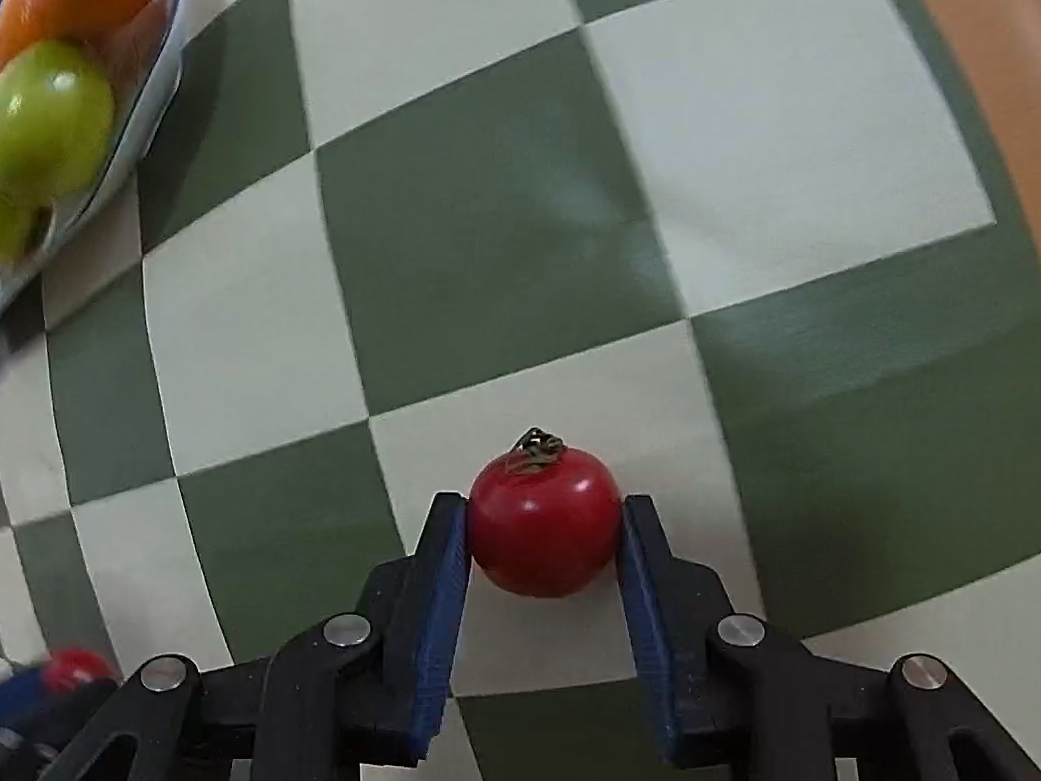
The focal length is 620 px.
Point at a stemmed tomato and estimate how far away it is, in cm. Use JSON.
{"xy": [542, 523], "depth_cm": 10.6}
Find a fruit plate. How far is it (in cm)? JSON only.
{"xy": [140, 115], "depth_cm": 15.2}
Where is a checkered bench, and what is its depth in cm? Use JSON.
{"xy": [744, 95], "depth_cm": 12.4}
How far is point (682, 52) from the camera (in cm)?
12.8
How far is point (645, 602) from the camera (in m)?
0.086
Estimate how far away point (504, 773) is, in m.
0.137
